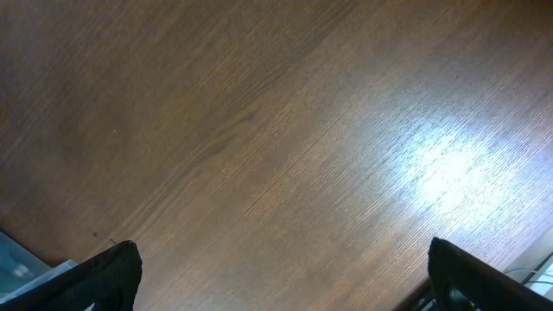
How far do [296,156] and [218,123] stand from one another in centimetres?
10.1

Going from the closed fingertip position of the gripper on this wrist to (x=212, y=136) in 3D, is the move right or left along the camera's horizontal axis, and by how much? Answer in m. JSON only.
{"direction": "left", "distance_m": 0.072}

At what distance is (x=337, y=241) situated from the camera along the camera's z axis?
1.160 feet

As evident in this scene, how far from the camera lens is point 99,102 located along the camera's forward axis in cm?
32.1

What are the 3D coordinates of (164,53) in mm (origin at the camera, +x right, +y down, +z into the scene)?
(-124, -115, 315)

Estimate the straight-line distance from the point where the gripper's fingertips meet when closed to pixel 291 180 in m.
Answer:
0.25

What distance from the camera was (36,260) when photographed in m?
0.34

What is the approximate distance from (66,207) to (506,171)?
21.42 inches

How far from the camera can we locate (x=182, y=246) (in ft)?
1.14

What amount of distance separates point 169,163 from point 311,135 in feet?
0.56

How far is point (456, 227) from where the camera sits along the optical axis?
0.36 meters

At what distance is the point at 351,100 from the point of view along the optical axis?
329 millimetres

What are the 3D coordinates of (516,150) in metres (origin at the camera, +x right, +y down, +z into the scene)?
(0.300, -0.005, 0.343)

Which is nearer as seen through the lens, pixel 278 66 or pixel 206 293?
pixel 278 66

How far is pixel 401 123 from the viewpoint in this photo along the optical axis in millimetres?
335

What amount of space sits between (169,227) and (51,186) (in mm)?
149

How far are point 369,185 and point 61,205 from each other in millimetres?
375

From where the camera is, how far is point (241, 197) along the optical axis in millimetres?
342

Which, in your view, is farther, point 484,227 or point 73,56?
point 484,227

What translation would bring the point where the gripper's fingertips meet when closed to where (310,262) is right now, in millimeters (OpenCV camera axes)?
(47, 103, 262)

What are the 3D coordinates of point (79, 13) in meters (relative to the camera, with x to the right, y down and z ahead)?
(-0.215, -0.156, 0.307)

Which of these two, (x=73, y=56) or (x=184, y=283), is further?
(x=184, y=283)

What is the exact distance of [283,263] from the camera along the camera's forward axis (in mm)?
356

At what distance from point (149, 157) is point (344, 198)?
0.786 feet

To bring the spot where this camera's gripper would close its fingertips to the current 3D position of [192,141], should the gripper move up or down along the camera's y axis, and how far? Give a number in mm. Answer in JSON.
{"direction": "up", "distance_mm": 50}
